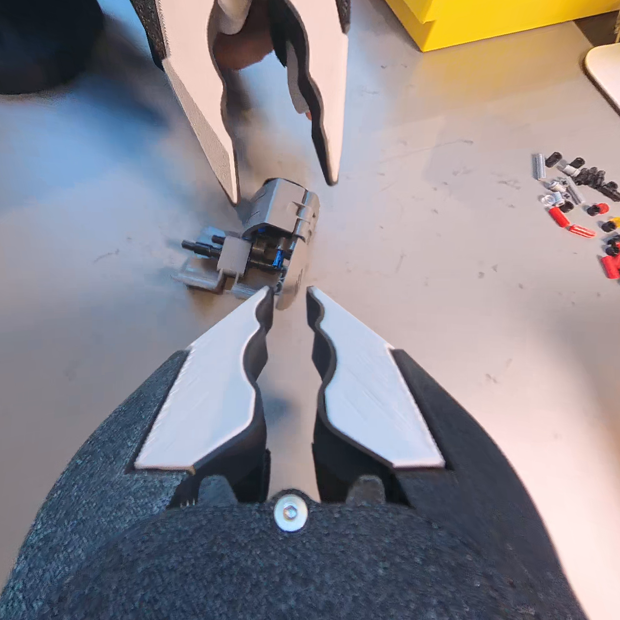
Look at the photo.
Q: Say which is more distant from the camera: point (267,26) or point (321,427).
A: point (267,26)
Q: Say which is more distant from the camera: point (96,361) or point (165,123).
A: point (165,123)
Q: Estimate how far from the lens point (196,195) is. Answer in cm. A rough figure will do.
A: 20
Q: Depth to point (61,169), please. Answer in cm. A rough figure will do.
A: 19
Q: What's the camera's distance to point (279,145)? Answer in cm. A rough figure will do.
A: 22
